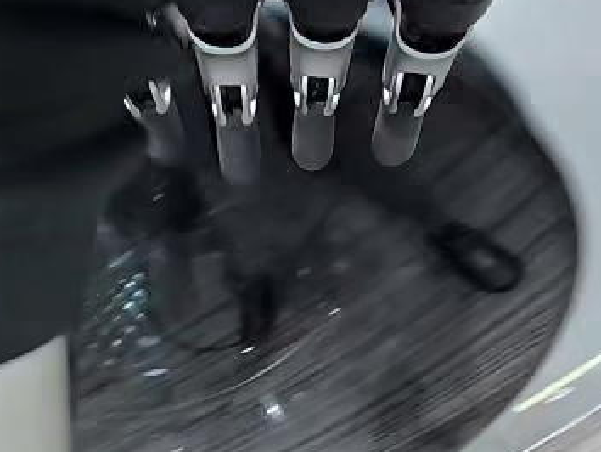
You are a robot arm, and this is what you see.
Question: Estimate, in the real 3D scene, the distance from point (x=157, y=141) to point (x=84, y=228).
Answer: 4.1in

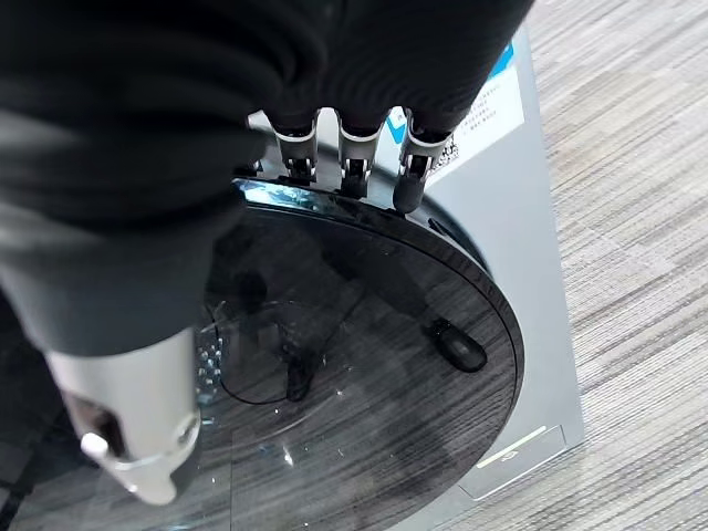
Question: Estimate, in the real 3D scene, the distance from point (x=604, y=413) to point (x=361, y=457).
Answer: 16.8in

